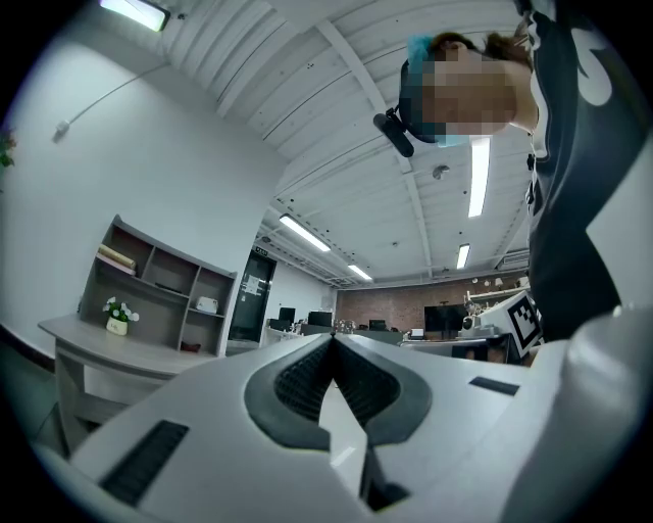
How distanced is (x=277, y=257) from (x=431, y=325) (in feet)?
15.68

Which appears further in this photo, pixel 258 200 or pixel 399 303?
pixel 399 303

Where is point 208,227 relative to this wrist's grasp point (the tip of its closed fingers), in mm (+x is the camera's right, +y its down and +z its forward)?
(-916, -300, 864)

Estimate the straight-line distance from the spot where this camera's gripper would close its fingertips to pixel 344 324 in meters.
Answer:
2.94

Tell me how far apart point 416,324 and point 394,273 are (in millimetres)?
1660

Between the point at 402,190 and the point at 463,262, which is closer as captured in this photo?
the point at 402,190

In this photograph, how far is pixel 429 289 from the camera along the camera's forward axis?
411.0 cm

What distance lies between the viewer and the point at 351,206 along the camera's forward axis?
8.031 ft

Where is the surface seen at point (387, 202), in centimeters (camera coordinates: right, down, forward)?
(91.4, -90.4, 226.5)

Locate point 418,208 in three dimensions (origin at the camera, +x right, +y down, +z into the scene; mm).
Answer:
(1297, -741, 1990)

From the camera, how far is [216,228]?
3.372 feet

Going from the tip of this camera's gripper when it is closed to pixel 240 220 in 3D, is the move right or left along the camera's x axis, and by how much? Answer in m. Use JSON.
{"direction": "left", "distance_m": 0.777}

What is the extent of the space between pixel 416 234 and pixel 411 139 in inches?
76.12

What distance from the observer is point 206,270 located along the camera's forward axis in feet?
2.92

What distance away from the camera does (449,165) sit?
148.2 cm

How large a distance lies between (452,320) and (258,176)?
5.08m

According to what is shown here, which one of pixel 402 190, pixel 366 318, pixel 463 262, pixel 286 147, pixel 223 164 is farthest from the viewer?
pixel 366 318

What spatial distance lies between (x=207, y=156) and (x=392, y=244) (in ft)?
11.30

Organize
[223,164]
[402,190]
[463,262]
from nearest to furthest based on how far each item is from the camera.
[223,164] → [402,190] → [463,262]

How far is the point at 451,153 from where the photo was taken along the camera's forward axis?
1.33m

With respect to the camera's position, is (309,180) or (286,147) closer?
(286,147)

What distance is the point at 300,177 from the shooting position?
2.01 metres

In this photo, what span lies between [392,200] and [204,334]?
8.868 feet

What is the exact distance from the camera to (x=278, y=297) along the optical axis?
417.9 centimetres

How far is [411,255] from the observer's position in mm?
3635

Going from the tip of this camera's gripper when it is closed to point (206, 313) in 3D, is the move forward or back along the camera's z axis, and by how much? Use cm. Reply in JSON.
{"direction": "forward", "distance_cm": 69.5}

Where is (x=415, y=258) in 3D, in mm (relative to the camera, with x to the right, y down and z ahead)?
(2274, -26, 3741)
